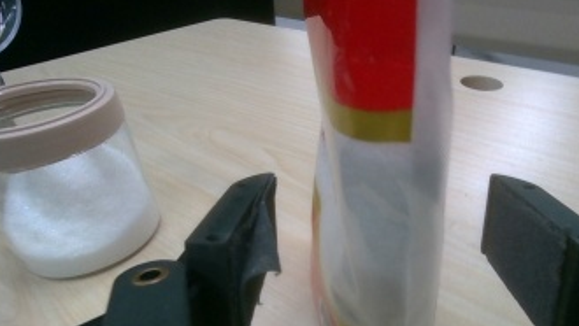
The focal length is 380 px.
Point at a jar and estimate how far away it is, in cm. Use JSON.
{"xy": [65, 204], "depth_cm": 19.4}
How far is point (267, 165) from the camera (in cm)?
31.2
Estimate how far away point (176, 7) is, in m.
0.956
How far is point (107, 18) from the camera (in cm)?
80.5
